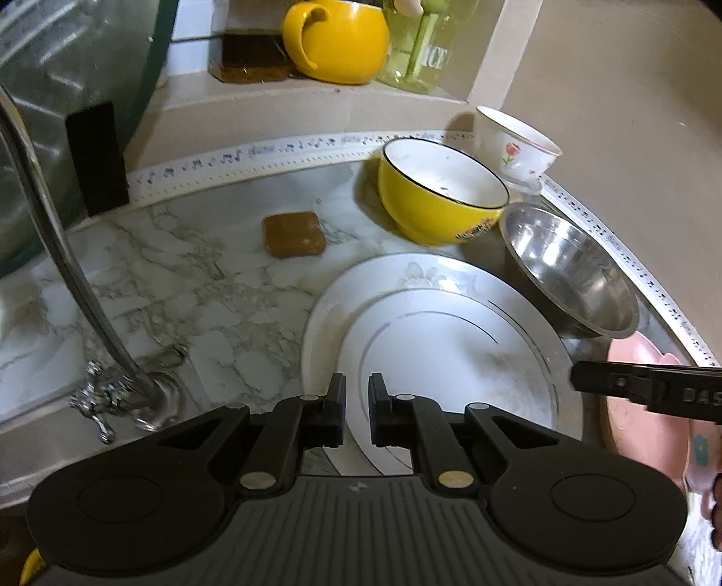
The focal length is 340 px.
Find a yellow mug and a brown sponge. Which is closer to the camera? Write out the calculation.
Yellow mug: pixel (339, 40), depth ≈ 22.4 cm
Brown sponge: pixel (296, 235), depth ≈ 27.8 cm
Comparison: 22.4 < 27.8
Closer to the camera: yellow mug
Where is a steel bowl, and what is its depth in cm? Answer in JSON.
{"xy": [568, 275], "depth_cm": 33.5}
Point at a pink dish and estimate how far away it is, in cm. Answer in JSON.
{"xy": [627, 424], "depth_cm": 23.3}
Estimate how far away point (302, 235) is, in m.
0.278
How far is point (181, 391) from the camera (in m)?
0.196
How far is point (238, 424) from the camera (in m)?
0.083
